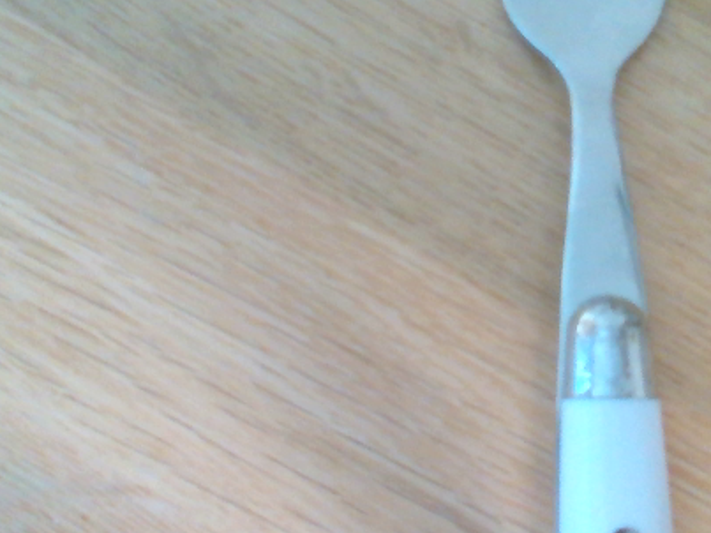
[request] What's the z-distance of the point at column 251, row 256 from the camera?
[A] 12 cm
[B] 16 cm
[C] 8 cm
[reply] B
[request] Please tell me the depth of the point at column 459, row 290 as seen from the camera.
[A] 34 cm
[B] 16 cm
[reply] B
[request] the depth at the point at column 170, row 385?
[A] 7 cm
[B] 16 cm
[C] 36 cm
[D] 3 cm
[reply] B
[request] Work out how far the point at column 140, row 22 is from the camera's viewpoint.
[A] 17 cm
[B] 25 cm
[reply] A
